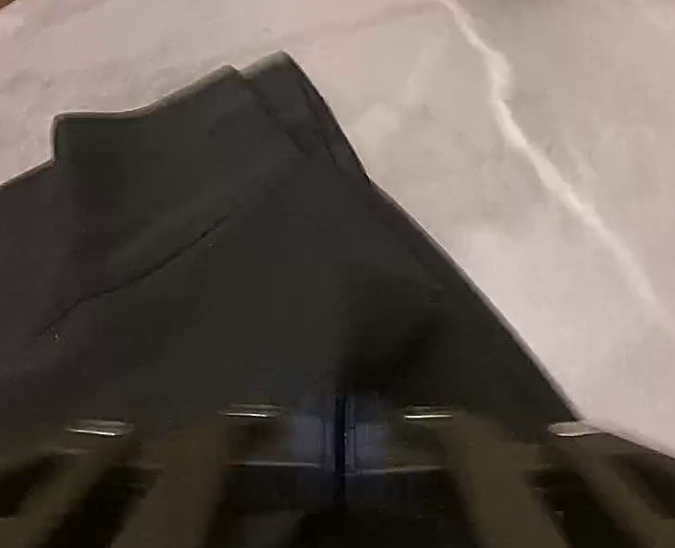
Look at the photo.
### How far is the surface at (245, 69) from where the picture was taken? Tell me briefly.
About 305mm.

### Quick one: how much further out is the surface at (225, 5) than the surface at (633, 380)? Tell me briefly.
Depth difference is 209mm.

### Find the depth of the surface at (130, 147). Tell me briefly.
Close to 286mm.

### Checking: how far is the surface at (540, 174) from my camera right now? Tell me briefly.
That's 210mm.

### Give the depth of the surface at (655, 443) relative to the camera. Tell me briefly.
Somewhere near 145mm.

### is the surface at (627, 249) further away than 400mm from cam
Yes or no?
no

